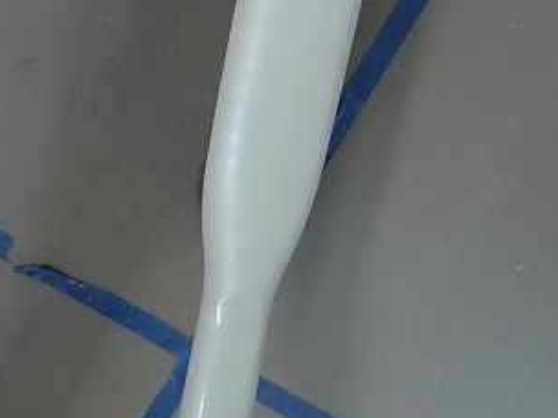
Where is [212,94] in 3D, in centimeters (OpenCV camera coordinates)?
(-2.5, -4.4, 32.0)

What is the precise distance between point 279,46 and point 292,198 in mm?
49

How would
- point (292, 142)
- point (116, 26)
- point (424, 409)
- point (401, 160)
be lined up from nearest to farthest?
point (292, 142) < point (116, 26) < point (401, 160) < point (424, 409)

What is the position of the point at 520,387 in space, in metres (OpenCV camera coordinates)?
(0.098, 0.073, 0.360)

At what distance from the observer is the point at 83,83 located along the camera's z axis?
31.4 centimetres

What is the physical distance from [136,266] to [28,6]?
10.8 cm

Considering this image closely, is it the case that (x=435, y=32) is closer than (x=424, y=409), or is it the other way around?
(x=435, y=32)

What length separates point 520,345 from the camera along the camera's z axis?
0.356 m

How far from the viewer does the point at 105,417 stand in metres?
0.342

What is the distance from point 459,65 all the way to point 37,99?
6.35 inches

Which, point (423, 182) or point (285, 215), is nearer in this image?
point (285, 215)

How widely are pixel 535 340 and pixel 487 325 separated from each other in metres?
0.021

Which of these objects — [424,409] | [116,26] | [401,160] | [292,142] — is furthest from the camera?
[424,409]

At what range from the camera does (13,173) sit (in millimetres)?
318

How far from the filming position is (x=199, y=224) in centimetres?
33.0

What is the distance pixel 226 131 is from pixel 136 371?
11.9cm

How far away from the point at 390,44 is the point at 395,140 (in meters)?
0.037

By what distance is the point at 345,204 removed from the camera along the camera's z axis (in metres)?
0.335

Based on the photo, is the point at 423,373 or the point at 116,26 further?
the point at 423,373

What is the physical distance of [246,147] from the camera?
0.273 meters

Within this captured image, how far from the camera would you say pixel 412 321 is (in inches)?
13.72

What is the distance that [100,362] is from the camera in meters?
0.337

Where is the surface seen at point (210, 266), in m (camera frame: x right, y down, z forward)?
(-0.023, 0.019, 0.280)
